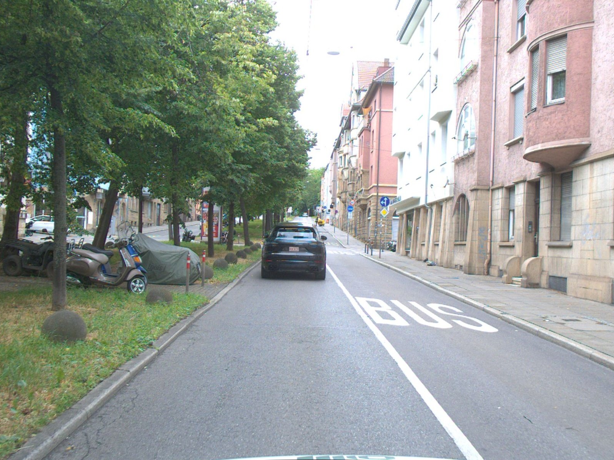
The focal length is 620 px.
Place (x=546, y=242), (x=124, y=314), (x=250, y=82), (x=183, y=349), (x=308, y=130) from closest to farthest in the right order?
1. (x=183, y=349)
2. (x=124, y=314)
3. (x=546, y=242)
4. (x=250, y=82)
5. (x=308, y=130)

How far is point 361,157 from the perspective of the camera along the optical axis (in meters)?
62.6

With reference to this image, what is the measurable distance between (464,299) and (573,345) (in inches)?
246

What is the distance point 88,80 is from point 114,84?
0.62 m

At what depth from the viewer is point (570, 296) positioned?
15.7 meters

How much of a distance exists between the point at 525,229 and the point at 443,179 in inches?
285

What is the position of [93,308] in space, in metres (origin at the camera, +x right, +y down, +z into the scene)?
(-3.42, 1.19, 9.97)

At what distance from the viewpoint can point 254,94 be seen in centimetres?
1980

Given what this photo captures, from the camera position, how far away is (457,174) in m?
26.6

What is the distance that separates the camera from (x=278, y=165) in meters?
26.7

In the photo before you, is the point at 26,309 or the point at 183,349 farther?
the point at 26,309

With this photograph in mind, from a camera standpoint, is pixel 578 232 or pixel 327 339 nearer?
pixel 327 339

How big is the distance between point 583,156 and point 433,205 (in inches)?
594

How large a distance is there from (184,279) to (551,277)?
1034cm

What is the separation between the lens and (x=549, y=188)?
18022 mm

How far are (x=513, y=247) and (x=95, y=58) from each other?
1606 cm

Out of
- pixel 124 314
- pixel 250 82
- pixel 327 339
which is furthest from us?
pixel 250 82

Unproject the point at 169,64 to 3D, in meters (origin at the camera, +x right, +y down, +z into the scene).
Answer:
(-1.98, -2.27, 8.91)

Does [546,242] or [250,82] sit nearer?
[546,242]

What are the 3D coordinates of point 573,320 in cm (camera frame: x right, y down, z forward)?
(491, 159, 1137)

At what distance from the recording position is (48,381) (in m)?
5.41

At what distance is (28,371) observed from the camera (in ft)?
18.2

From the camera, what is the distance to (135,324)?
852cm
